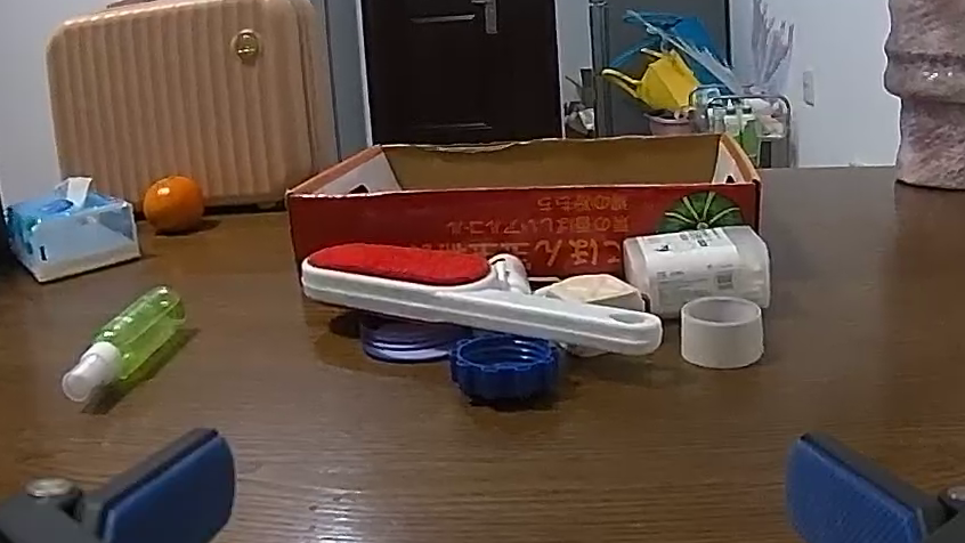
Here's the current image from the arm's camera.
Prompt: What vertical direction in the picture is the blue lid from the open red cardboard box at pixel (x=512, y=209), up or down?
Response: Down

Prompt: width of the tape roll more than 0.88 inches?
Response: Yes

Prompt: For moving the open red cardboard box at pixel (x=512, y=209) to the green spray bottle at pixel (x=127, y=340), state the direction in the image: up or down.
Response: Down

